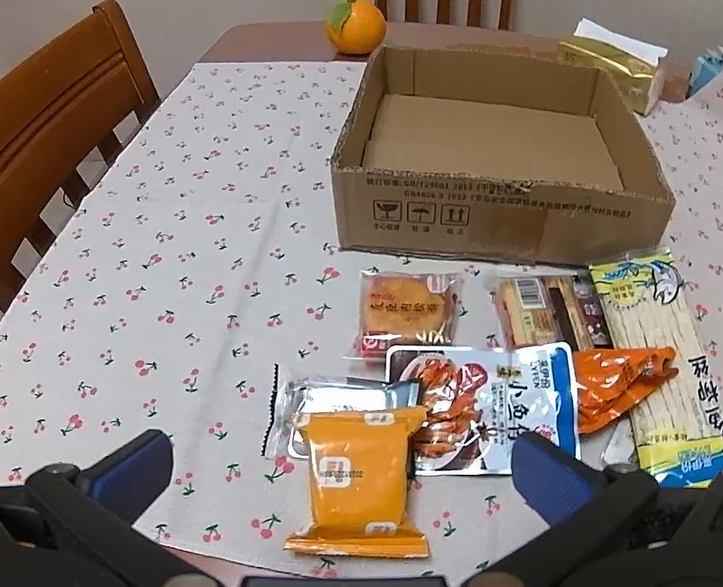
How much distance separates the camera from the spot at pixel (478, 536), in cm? Approximately 25.7 centimeters.
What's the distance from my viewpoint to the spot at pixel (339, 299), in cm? I'd say 37.2 centimeters.
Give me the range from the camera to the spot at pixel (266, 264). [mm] 396 millimeters, roughly.
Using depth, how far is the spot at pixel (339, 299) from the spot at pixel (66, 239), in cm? roughly 26.9 centimeters
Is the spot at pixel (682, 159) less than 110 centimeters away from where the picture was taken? yes
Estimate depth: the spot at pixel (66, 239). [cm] 42.6 centimeters or so.
